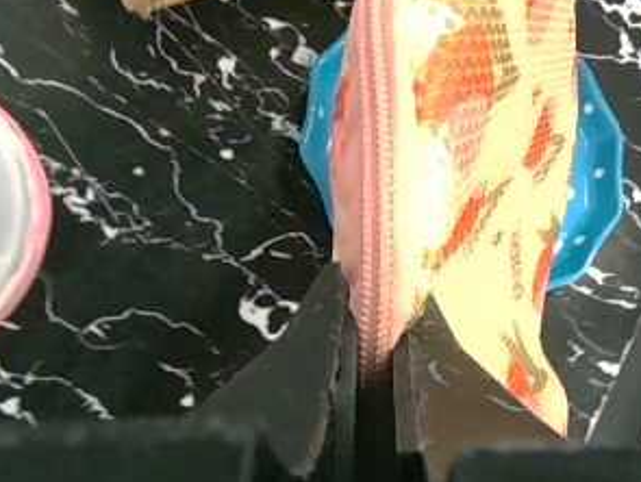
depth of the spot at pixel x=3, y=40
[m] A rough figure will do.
0.47 m
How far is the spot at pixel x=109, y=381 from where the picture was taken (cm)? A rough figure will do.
43 cm
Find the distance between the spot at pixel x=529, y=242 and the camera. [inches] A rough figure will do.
7 in
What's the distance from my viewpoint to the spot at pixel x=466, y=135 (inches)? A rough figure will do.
5 in
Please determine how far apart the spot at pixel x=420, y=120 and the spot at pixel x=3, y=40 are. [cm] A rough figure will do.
42 cm
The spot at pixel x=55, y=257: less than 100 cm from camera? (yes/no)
Yes
